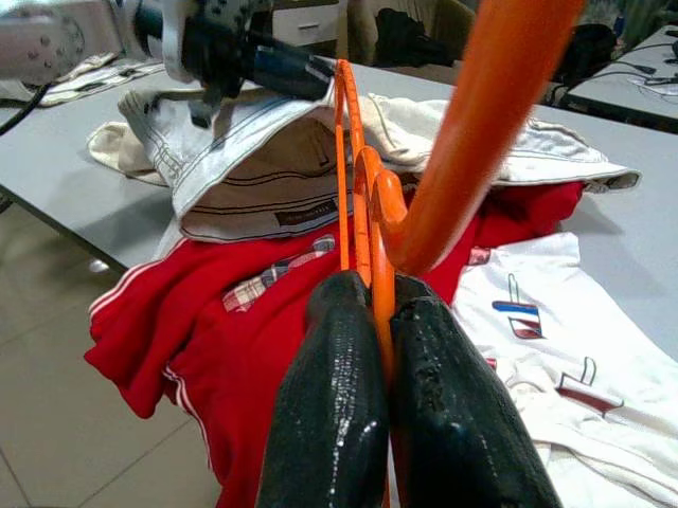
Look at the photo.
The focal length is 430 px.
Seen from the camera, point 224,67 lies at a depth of 0.291 meters.
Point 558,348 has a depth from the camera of 0.303 meters.
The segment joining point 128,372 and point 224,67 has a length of 0.227 meters.
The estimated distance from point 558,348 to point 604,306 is 0.068 meters.
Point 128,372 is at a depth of 0.311 meters.
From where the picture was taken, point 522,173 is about 0.370 meters away.
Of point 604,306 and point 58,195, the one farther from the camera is point 58,195.
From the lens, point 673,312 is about 0.343 meters away.
